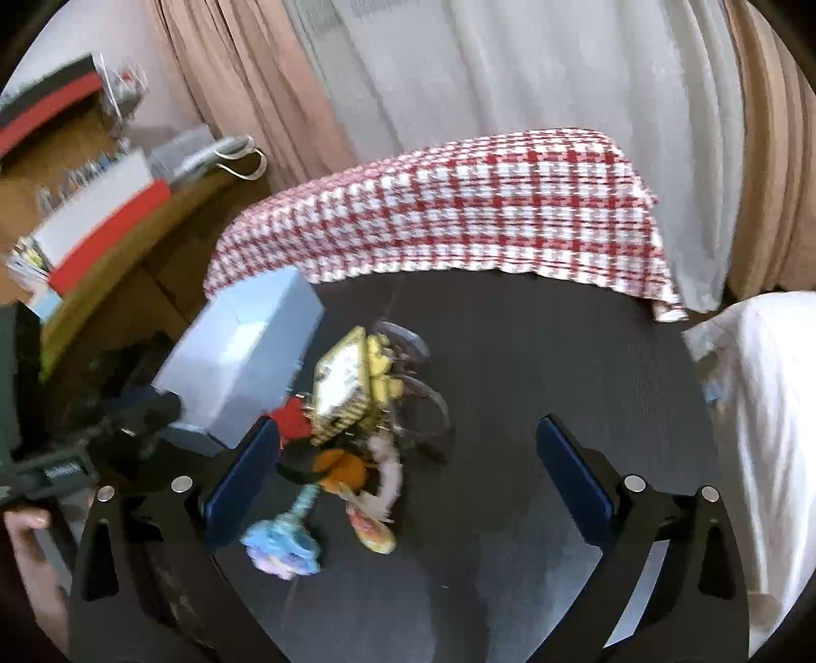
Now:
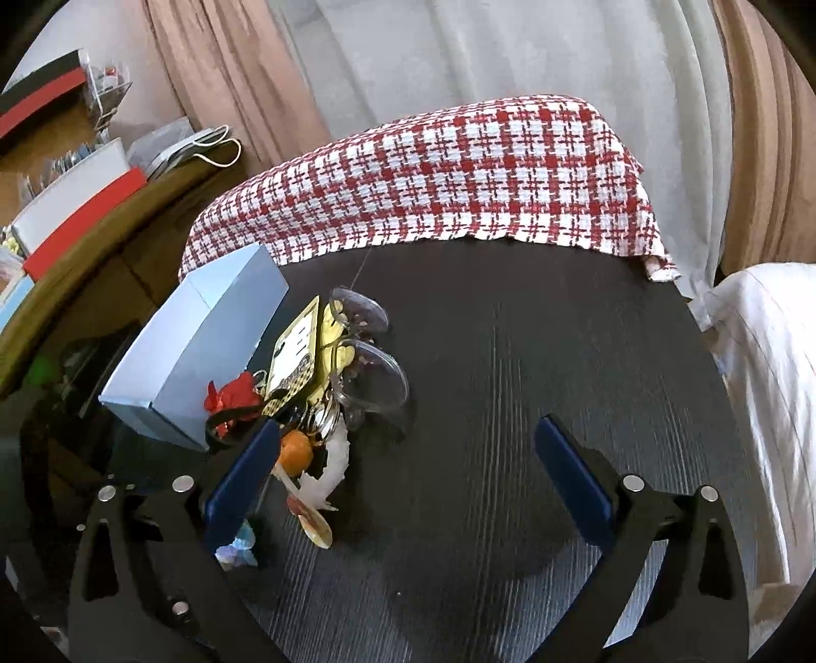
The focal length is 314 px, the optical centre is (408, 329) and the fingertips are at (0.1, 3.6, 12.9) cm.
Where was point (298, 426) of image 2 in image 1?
[350, 448]
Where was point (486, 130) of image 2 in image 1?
[516, 169]
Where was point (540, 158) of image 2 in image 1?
[565, 198]
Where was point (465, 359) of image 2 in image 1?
[498, 392]
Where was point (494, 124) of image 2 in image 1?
[524, 164]
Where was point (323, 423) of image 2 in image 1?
[375, 447]
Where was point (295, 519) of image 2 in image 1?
[354, 530]
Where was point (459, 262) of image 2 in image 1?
[488, 295]
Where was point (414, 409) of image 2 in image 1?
[453, 436]
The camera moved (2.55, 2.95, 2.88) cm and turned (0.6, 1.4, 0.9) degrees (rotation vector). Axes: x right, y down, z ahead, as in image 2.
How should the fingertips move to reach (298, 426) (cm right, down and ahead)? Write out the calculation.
Same point in image 1: (350, 448)
Lens distortion: too large to triangulate
Estimated depth ≈ 18.1 cm
Right of the camera ≈ -6.9 cm
Down from the camera ≈ 6.0 cm
Offset = (right, down, depth) − fingertips = (-6.9, 6.0, 18.1) − (0.1, 3.6, 12.9) = (-7.0, 2.4, 5.2) cm
Would the fingertips close on that exact spot? no
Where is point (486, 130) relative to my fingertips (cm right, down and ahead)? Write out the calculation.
Same point in image 1: (516, 169)
Lens distortion: too large to triangulate
Estimated depth ≈ 24.5 cm
Right of the camera ≈ 7.3 cm
Down from the camera ≈ -18.8 cm
Offset = (right, down, depth) − fingertips = (7.3, -18.8, 24.5) − (0.1, 3.6, 12.9) = (7.2, -22.4, 11.6) cm
Would the fingertips close on that exact spot? no
